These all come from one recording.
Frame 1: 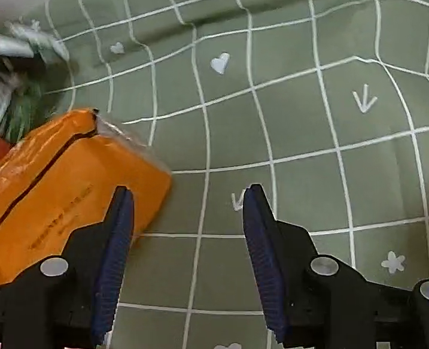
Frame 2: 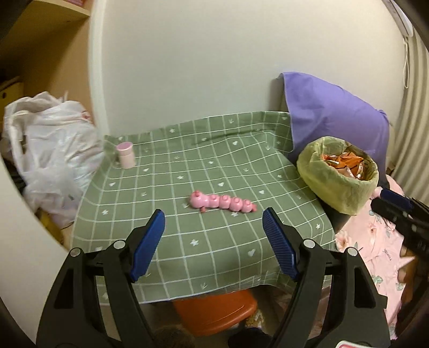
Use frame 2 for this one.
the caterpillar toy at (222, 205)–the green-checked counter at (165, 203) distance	12 cm
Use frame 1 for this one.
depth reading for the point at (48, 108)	32 cm
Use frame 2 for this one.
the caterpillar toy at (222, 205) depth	35 cm
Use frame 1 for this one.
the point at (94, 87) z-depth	32 cm
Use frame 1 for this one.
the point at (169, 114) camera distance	28 cm
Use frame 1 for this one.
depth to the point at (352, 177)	21 cm
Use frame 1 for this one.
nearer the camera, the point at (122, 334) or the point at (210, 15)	The point at (122, 334)
